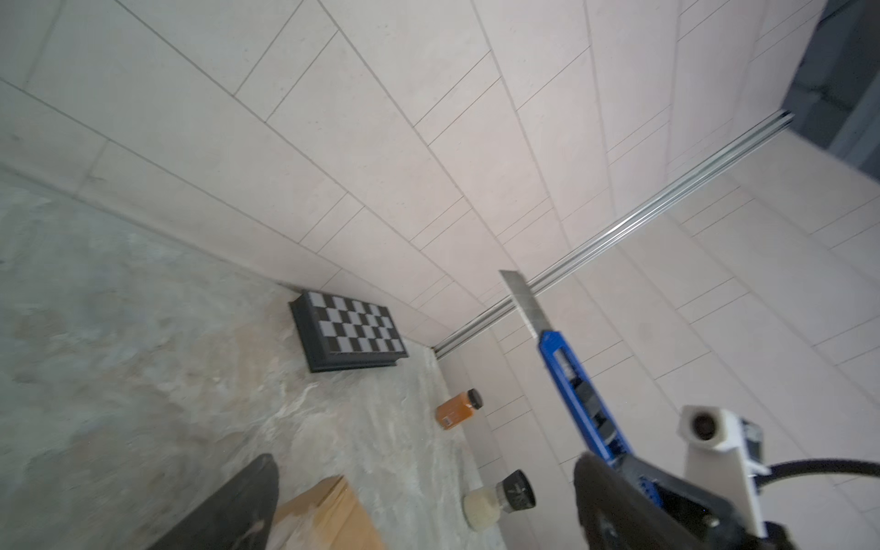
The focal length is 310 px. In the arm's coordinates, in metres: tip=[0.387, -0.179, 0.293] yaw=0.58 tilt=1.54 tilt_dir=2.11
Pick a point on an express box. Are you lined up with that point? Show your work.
Express box: at (328, 517)
Going straight down, the gripper lands: below the picture
Gap right in the picture: about 0.053 m
Gap up in the picture: about 0.052 m
Picture right, in the arm's axes = (cos(yaw), sin(yaw)) = (cos(0.58), sin(0.58)) = (0.836, 0.548)
Picture up, in the arm's axes = (-sin(yaw), cos(yaw)) = (-0.548, 0.836)
Move = gap right * picture right + gap up * picture up = 0.053 * (0.836, 0.548) + 0.052 * (-0.548, 0.836) = (0.016, 0.073) m
Goal = tip + move = (0.387, -0.179) + (0.016, 0.073) = (0.403, -0.106) m
Distance to move = sqrt(0.016^2 + 0.073^2) = 0.075 m
Lined up (within 0.02 m)? 0.075 >= 0.02, so no
